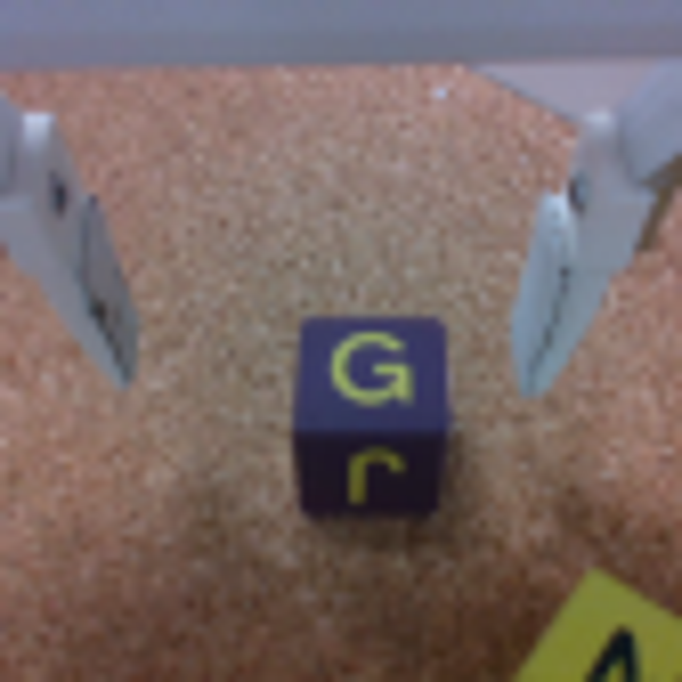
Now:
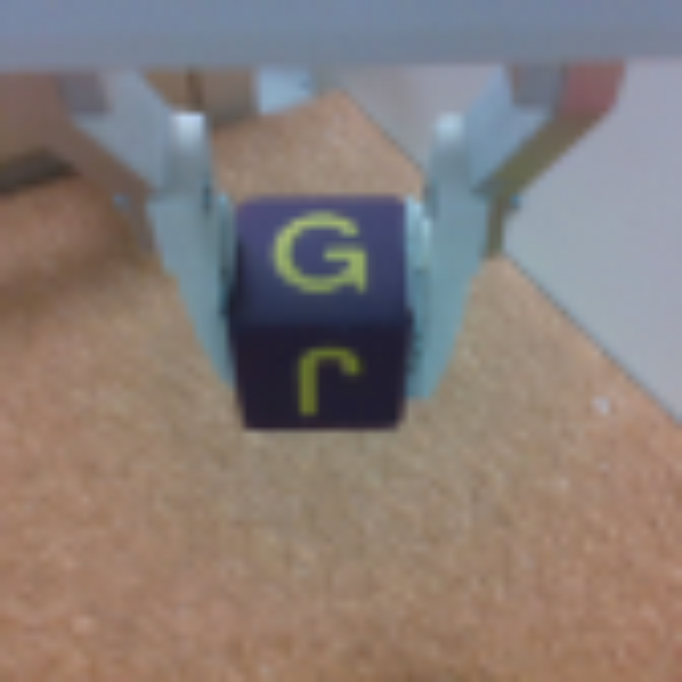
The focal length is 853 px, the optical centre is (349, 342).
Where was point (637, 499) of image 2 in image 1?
[490, 167]
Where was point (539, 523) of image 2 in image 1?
[382, 203]
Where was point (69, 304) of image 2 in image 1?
out of view
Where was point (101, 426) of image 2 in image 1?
out of view
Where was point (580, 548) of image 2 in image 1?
[431, 218]
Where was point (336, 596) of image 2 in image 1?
[144, 302]
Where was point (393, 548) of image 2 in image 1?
[211, 249]
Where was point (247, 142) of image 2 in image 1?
out of view
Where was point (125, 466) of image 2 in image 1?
out of view
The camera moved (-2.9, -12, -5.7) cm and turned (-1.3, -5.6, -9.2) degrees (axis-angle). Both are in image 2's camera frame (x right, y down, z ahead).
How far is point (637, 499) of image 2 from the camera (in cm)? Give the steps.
Match in image 1: (490, 167)
Lens distortion: small
Corrected for the turn = (490, 167) rotated by (1.3, 5.6, 9.2) degrees = (607, 175)
Disparity in y = 175 − 499 = -324 px
Pixels from centre = 175 − 342 = -167 px
Depth = (focal length × move down − pixels from centre × move ahead) / disparity = (853 × (-12) − (-167) × (-5.7)) / (-324) = (-10236 − 951.9) / (-324) = -11187.9 / (-324) = 34.5 cm
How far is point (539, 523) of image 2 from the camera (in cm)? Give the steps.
Match in image 1: (382, 203)
Lens distortion: small
Corrected for the turn = (382, 203) rotated by (1.3, 5.6, 9.2) degrees = (490, 196)
Disparity in y = 196 − 523 = -327 px
Pixels from centre = 196 − 342 = -146 px
Depth = (focal length × move down − pixels from centre × move ahead) / disparity = (853 × (-12) − (-146) × (-5.7)) / (-327) = (-10236 − 832.2) / (-327) = -11068.2 / (-327) = 33.8 cm
